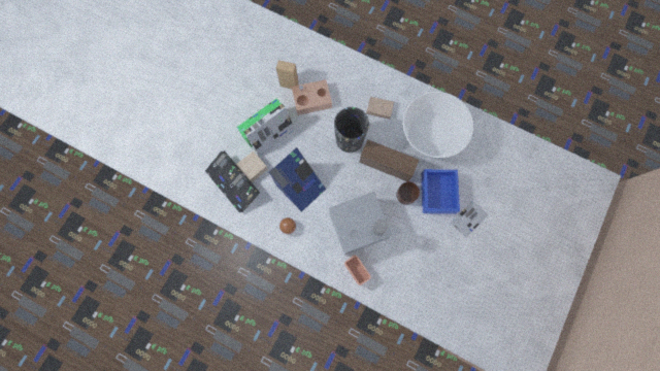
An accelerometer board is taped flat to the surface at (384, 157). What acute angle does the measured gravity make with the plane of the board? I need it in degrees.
89

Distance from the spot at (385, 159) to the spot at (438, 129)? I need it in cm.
19.8

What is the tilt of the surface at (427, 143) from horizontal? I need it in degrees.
0

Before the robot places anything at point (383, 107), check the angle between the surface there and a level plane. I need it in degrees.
0

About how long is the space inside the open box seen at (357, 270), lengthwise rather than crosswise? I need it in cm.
6.2

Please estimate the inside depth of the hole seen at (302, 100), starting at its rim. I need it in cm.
2.6

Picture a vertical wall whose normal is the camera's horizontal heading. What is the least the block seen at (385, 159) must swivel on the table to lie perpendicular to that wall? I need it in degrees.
67

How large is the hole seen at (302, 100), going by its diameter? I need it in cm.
3.2

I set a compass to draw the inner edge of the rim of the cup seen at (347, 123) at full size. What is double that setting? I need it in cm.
7.8

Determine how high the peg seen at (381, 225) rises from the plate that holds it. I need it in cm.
4.9

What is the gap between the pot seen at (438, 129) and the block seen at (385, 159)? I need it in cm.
1.6

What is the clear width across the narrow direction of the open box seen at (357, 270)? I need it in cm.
3.0

